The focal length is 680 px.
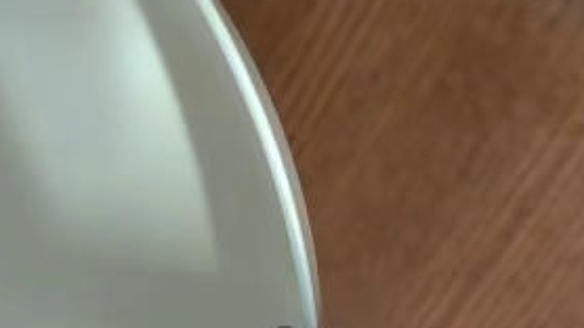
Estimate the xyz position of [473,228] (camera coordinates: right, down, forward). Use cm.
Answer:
(3.7, 1.3, 13.8)

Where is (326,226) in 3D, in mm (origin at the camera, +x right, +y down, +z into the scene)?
(7, 13, 145)

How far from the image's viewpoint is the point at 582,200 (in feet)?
0.429

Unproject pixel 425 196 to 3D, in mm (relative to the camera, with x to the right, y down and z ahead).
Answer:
(27, 6, 139)

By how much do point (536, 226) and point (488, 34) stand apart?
0.039m

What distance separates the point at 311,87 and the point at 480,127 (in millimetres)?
34

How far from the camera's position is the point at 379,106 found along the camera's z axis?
5.37 inches

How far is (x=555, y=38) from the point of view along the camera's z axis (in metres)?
0.123

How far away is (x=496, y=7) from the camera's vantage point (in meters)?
0.124

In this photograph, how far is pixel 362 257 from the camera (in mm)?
145

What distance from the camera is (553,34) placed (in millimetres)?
123

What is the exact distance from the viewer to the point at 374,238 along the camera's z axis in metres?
0.144

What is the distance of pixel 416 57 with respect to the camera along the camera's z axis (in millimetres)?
132

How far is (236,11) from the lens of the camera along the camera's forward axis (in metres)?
0.137
